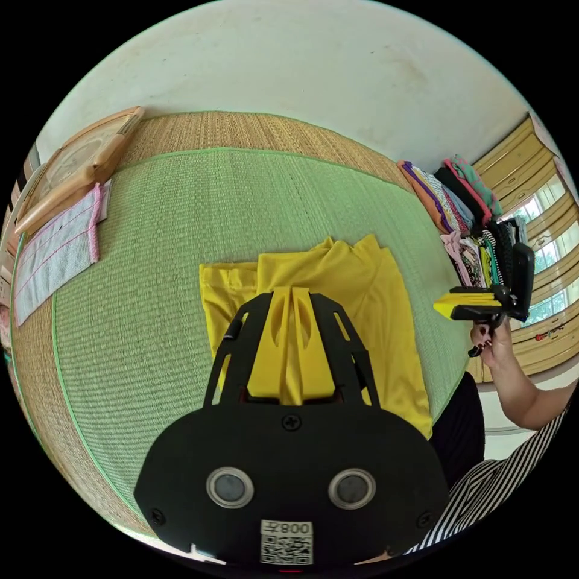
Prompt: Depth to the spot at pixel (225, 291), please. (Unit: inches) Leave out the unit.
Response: 7.4

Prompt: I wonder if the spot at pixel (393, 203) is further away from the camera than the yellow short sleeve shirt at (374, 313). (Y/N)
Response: Y

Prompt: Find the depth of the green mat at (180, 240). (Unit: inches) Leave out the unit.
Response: 7.9

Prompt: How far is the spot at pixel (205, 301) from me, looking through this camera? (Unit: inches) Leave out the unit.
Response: 7.1

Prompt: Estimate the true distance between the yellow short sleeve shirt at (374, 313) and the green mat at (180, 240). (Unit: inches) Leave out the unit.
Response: 12.6

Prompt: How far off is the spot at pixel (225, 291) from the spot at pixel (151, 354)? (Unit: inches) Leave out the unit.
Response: 4.8

